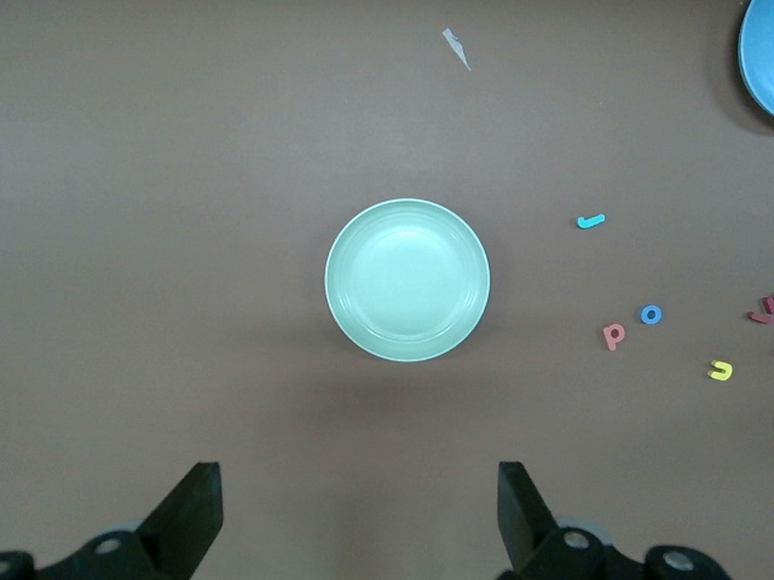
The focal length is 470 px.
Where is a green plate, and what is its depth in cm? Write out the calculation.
Location: (406, 268)
Edges: (325, 280), (489, 280)
Size in the image = 489 − 325 = 164 px
True size ≈ 19.6 cm
Distance from the camera = focal length × true size / size in the image = 470 × 19.6 / 164 = 56.2 cm
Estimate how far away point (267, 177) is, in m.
0.571
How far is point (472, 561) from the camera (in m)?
0.647
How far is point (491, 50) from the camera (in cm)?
54.4
